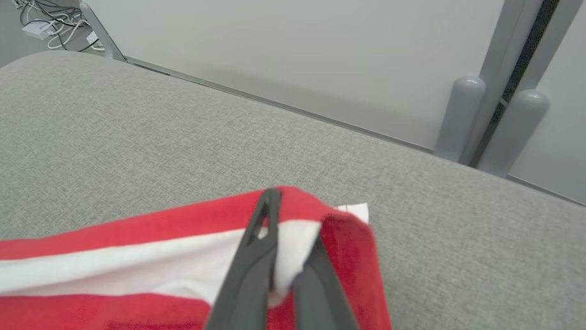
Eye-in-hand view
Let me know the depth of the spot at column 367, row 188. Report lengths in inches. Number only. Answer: 7.9
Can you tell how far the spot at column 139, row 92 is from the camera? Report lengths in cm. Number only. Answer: 31.8
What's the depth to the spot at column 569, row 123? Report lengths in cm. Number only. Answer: 38.0
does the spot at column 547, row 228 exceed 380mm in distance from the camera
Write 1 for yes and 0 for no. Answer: 0
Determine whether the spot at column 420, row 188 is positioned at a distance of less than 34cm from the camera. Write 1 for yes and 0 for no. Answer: 1
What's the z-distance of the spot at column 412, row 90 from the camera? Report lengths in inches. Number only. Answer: 18.5
